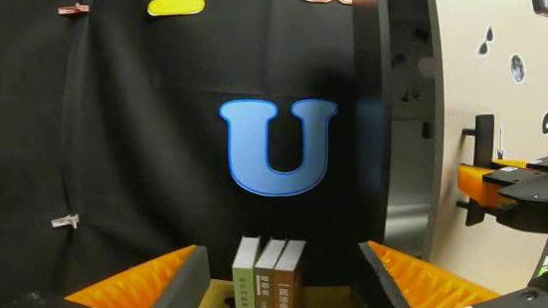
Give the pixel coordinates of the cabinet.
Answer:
(395, 83)

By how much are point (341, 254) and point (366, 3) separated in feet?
2.71

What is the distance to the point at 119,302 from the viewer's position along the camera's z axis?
0.10m

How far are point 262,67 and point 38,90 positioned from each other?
676 millimetres

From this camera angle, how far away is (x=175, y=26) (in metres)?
0.86

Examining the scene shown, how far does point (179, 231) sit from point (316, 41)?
0.78 metres

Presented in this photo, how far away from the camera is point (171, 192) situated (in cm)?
91.5

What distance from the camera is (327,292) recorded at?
2.922 feet

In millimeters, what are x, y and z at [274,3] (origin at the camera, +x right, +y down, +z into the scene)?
(-1, -513, 860)

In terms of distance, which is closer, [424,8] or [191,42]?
[424,8]

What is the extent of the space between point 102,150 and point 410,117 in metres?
0.89

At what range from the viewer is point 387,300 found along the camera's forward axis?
10.1 cm

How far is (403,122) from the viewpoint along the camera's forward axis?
764 millimetres

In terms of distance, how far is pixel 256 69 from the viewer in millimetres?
892

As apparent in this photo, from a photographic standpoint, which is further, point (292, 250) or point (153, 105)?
point (153, 105)

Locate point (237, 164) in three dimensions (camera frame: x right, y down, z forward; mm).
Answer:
(-107, 36, 929)

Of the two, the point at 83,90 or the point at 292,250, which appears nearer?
the point at 292,250

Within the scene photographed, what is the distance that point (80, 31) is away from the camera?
0.82 metres
